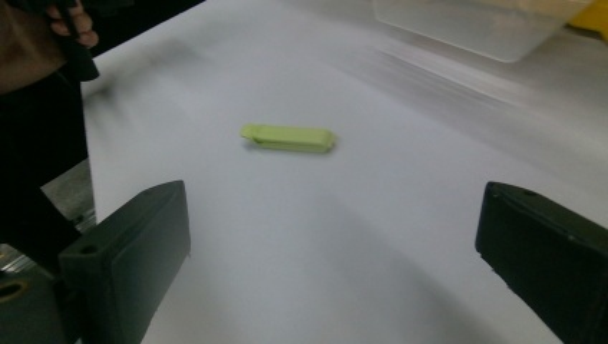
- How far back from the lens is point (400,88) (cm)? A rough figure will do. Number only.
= 22
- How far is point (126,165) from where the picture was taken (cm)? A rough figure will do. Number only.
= 26
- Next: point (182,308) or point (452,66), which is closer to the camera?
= point (182,308)
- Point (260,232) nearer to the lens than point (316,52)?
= yes
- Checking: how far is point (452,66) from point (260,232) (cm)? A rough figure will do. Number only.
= 17
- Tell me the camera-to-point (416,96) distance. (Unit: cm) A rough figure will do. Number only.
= 21
